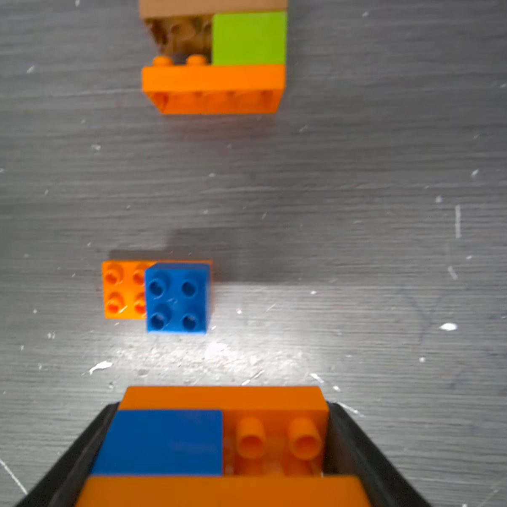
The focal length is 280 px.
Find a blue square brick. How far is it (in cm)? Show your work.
Position in the image: (176, 291)
Endpoints: (176, 332), (177, 264)
Span in the image = sqrt((177 - 176)**2 + (332 - 264)**2) = 68 px
Real span ~ 3.3 cm
Distance = focal length * real span / span in the image = 280 * 3.3 / 68 = 13.6 cm
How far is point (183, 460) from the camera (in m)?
0.068
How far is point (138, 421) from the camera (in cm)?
7.9
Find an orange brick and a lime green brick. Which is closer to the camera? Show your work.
Orange brick: pixel (336, 490), depth ~ 6.1 cm
Lime green brick: pixel (249, 37), depth ~ 12.0 cm
Compare the depths: 6.1 < 12.0
Closer: orange brick
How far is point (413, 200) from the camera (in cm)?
15.4
